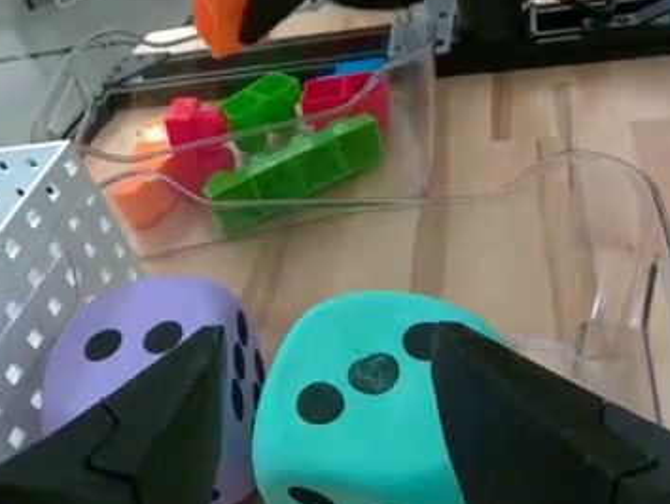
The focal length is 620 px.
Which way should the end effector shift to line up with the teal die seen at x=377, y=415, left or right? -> Right
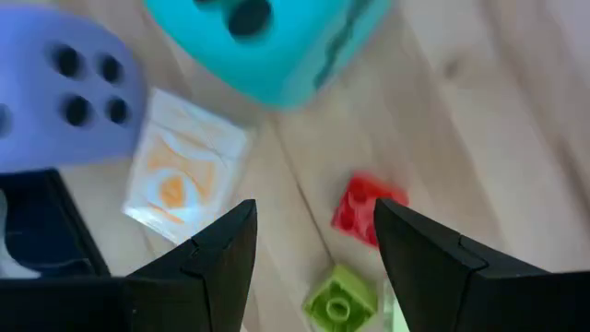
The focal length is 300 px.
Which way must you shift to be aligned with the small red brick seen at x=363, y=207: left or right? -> Right
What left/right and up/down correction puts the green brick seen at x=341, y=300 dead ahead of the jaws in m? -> Right: 0.016 meters and down: 0.074 meters
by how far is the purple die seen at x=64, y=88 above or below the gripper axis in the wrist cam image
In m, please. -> Up: 0.039 meters
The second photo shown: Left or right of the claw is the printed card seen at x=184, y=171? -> Left
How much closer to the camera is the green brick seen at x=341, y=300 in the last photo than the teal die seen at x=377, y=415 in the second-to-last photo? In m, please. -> 0.033 meters
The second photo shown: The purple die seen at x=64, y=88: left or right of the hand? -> Left
